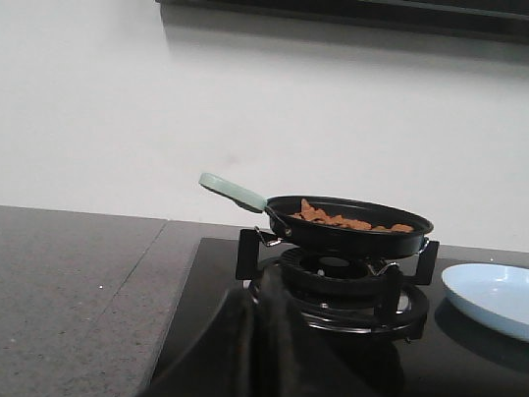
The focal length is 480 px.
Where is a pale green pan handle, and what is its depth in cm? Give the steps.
Pixel: (233, 192)
Endpoints: (199, 178), (265, 208)
Span in pixels = √((265 - 199)² + (208 - 178)²) = 72 px
Physical span ≈ 6.3 cm
Depth = focal length × physical span / span in pixels = 480 × 6.3 / 72 = 42.0 cm
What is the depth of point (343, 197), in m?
0.750
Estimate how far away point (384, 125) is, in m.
0.726
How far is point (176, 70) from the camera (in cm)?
70.0
